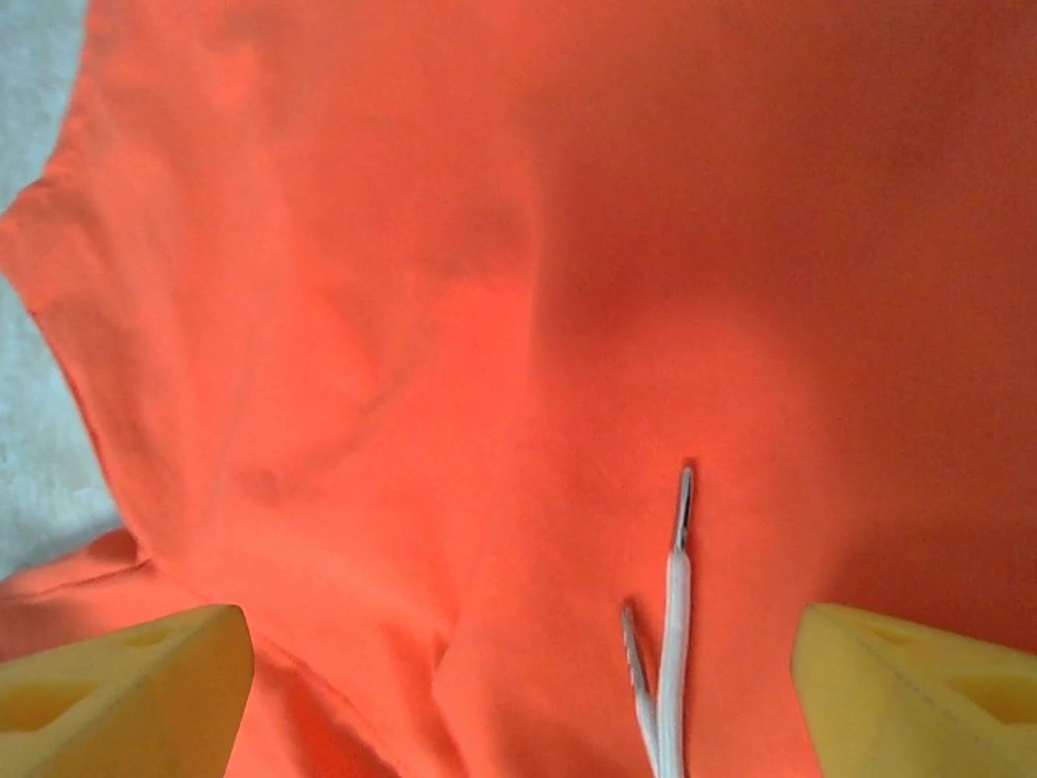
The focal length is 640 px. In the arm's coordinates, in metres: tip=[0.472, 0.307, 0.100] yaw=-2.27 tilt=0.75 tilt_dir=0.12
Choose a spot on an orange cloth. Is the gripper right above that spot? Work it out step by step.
Orange cloth: pixel (401, 287)
Spot straight below the gripper: (645, 573)
Gap right in the image: about -0.080 m
Gap up in the image: about 0.070 m
Image right, in the arm's axes = (cos(yaw), sin(yaw)) = (cos(-2.27), sin(-2.27)) = (-0.644, -0.765)
Image up, in the arm's axes = (-sin(yaw), cos(yaw)) = (0.765, -0.644)
Move = gap right * image right + gap up * image up = -0.080 * (-0.644, -0.765) + 0.070 * (0.765, -0.644) = (0.105, 0.016) m
Target = tip + move = (0.472, 0.307) + (0.105, 0.016) = (0.577, 0.323) m
Distance to move = sqrt(0.105^2 + 0.016^2) = 0.106 m
Lined up (within 0.02 m)? 0.106 >= 0.02, so no
